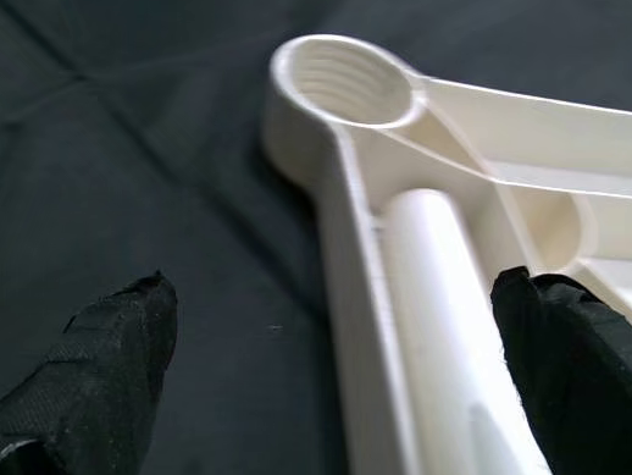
Input: What's the depth to the threaded socket seen at (348, 81), in metres?
Output: 0.207 meters
Input: Of the two, the spot at pixel (232, 239) and the spot at pixel (214, 452), which is closest to the camera?
Output: the spot at pixel (214, 452)
Input: From this vantage point, how far off is the spot at pixel (297, 98), in metres?
Output: 0.181 meters
Input: Length of the straight line joining the threaded socket seen at (348, 81) and the spot at pixel (232, 239), in metres?
Output: 0.085 meters
Input: Given the spot at pixel (504, 275) and the spot at pixel (250, 327), return the one farther from the camera.
Output: the spot at pixel (250, 327)
